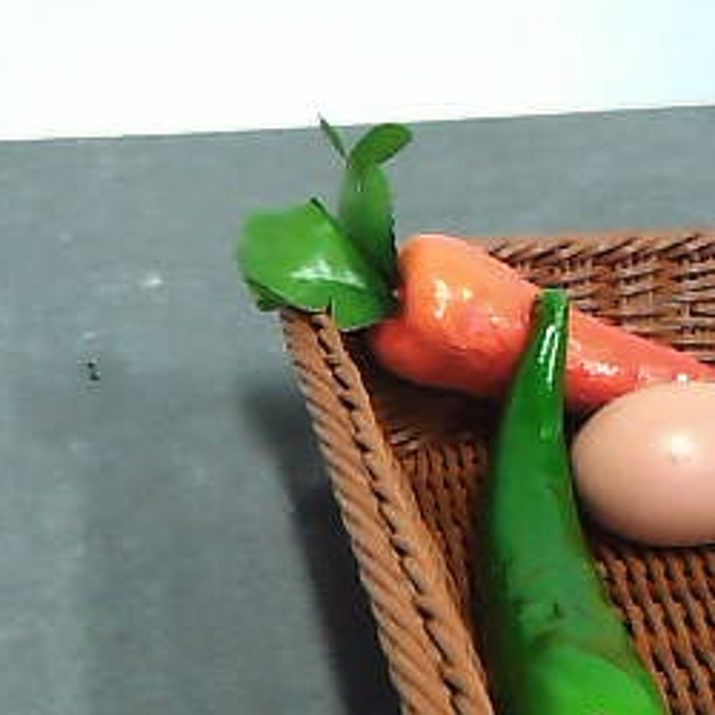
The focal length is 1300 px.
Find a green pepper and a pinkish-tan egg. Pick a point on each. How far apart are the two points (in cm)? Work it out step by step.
Green pepper: pixel (582, 707), depth ≈ 25.1 cm
Pinkish-tan egg: pixel (682, 461), depth ≈ 33.6 cm
Difference in the image plane ≈ 6.9 cm
Depth difference = 33.6 − 25.1 = 8.5 cm
Straight-line distance = √(difference in the image plane² + depth difference²) = √(6.9² + 8.5²) = 10.9 cm
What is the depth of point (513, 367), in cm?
37.2
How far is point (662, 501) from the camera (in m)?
0.338
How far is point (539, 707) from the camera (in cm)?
25.6
